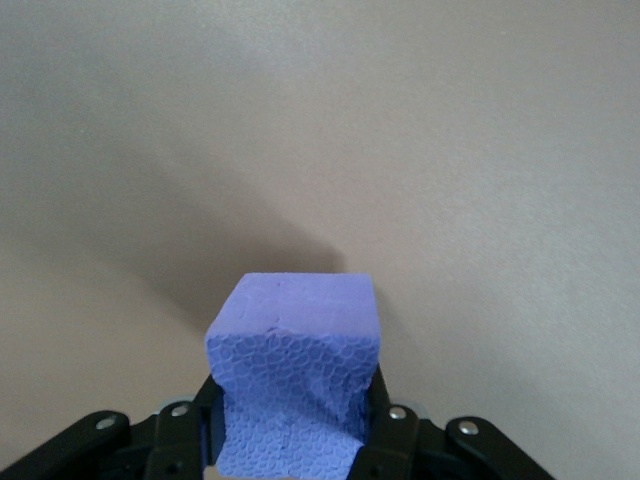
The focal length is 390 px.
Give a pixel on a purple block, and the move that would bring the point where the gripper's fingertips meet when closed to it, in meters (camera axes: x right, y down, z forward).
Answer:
(294,385), offset (0.001, -0.014, -0.032)

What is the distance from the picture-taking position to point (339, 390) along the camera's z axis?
0.434ft

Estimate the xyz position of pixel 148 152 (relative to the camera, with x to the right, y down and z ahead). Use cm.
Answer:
(-8.7, -4.6, 19.3)

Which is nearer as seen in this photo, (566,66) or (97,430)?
(97,430)

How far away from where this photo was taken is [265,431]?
0.137 m

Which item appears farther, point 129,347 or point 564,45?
point 129,347

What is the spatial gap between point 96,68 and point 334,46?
115 mm

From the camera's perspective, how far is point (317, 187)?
0.636 feet

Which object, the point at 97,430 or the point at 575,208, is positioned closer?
the point at 97,430

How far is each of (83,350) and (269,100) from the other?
17.4 centimetres

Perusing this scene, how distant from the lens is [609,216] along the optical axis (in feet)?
0.630

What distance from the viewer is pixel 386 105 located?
0.184m

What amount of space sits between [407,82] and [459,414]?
18.2 centimetres

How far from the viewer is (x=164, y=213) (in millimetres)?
199

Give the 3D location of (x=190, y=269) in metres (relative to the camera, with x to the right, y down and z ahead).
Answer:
(-0.071, 0.013, 0.206)

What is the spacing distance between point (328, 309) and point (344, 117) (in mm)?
95

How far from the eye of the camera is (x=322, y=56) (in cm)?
18.0

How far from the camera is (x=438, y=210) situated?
0.194 meters
